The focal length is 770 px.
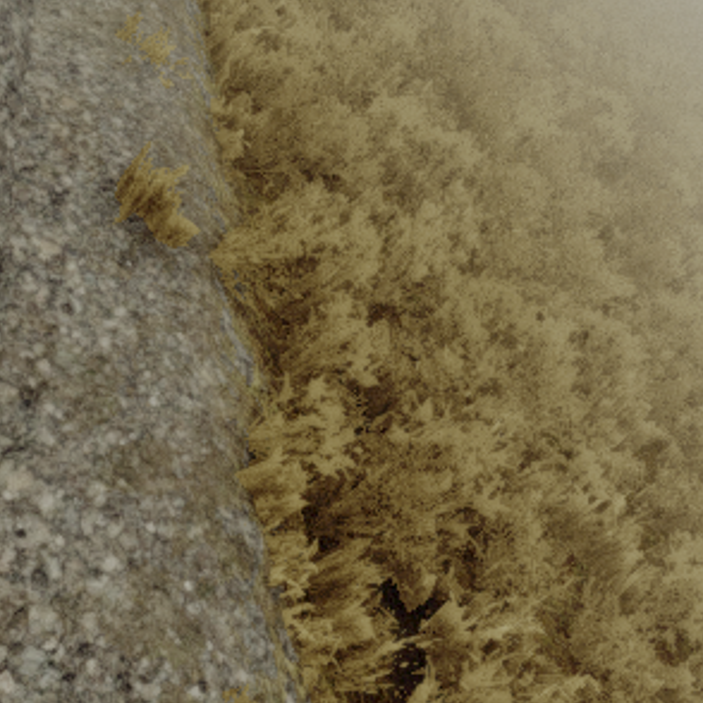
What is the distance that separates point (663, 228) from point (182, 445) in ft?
20.3

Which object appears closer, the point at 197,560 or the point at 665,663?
the point at 197,560

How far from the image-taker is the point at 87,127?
3.59 metres

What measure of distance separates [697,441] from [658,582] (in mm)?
1879

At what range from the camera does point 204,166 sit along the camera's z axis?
4142 mm

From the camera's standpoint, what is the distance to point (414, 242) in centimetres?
469

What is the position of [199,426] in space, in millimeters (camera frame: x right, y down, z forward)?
(-598, 264, 3069)

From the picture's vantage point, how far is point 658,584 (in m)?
4.57

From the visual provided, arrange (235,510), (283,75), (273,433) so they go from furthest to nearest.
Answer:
(283,75) > (273,433) > (235,510)

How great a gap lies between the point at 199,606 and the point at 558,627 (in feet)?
7.76

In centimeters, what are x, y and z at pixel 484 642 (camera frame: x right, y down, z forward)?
(55, 117, 363)

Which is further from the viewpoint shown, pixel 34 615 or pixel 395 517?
pixel 395 517

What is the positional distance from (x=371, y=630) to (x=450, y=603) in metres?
0.64

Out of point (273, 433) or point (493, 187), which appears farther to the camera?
point (493, 187)

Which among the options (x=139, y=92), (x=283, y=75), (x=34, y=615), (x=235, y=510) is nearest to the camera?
(x=34, y=615)

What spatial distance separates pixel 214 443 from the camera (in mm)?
3094

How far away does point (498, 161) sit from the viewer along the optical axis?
679 centimetres

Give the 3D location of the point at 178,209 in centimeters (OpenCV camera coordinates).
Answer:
(-86, -72, 368)

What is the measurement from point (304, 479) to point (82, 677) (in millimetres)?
1116

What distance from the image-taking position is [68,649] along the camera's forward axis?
237 cm

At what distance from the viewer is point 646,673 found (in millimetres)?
4196

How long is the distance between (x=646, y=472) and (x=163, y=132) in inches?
160

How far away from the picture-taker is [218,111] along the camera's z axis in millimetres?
4483
